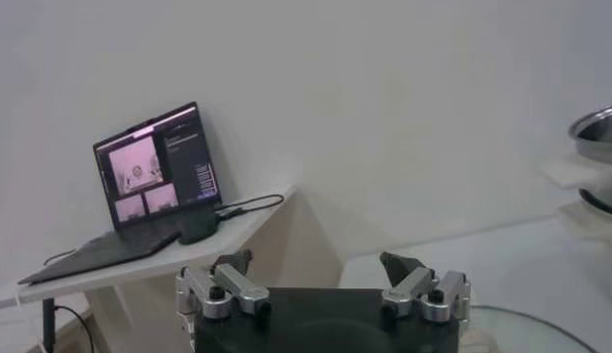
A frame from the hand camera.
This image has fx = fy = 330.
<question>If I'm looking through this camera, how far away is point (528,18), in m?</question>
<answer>0.590 meters</answer>
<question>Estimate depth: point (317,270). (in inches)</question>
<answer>31.6 inches</answer>
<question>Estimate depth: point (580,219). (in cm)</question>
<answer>36.5 centimeters</answer>
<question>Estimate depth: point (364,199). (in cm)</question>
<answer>73.7 centimeters</answer>
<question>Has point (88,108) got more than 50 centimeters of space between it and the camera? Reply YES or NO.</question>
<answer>YES</answer>
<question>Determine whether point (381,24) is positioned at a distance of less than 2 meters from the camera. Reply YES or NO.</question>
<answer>YES</answer>
